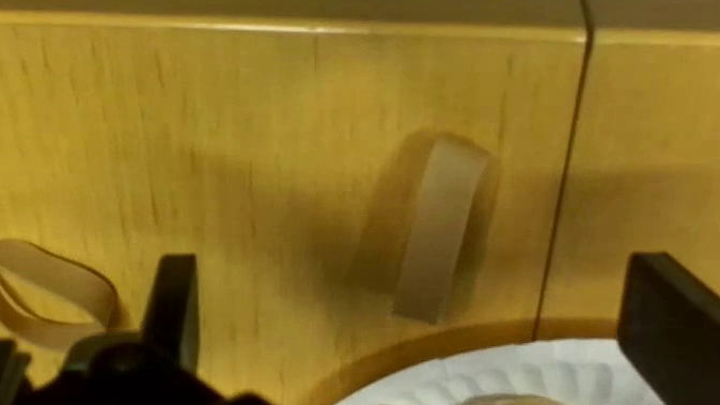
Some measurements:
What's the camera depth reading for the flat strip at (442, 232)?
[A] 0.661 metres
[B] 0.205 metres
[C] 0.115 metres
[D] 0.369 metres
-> B
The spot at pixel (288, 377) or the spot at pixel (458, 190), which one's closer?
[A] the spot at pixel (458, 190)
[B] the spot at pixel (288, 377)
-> A
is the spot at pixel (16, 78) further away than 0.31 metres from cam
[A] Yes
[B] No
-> B
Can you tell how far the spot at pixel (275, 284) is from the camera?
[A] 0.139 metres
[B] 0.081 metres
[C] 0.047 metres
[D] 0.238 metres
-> D
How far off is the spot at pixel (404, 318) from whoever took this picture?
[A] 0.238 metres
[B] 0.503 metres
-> A
